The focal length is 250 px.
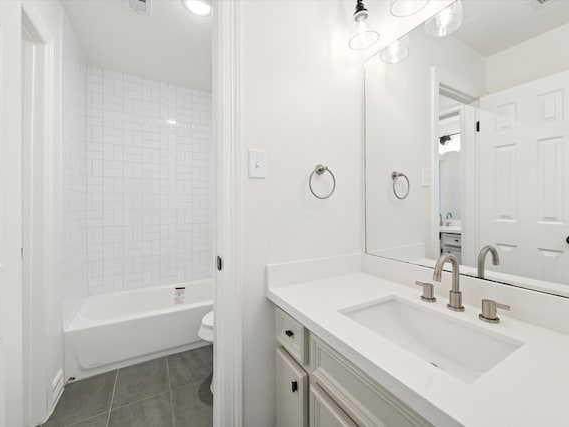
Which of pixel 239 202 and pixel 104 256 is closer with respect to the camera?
pixel 239 202

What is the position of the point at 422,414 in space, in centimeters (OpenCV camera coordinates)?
(26, 37, 45)

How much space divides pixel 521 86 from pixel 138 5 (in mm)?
2116

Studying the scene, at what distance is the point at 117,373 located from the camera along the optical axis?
1.88m

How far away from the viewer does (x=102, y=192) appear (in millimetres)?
2512

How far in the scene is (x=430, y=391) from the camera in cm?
46

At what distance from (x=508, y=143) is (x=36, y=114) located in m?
2.22

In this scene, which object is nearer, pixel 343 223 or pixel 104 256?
pixel 343 223

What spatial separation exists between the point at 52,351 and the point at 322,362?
1730 mm

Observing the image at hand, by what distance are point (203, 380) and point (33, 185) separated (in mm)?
1555

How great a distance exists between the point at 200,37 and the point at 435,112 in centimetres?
183

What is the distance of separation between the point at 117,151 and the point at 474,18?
2878 mm

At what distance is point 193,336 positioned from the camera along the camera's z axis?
7.11 feet

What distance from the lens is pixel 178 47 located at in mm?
2131

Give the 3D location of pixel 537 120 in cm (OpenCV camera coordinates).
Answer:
(79, -29, 75)

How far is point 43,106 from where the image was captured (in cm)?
147

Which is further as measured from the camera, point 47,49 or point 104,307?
point 104,307

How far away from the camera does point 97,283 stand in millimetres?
2502

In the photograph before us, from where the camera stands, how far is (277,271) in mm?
1103

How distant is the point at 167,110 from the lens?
2.79 meters

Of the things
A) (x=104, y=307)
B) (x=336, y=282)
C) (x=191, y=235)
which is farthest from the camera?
(x=191, y=235)

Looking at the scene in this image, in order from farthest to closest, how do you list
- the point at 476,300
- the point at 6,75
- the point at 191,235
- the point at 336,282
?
the point at 191,235 > the point at 336,282 > the point at 476,300 > the point at 6,75

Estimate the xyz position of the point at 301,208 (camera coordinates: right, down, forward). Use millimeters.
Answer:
(84, -23, 1176)
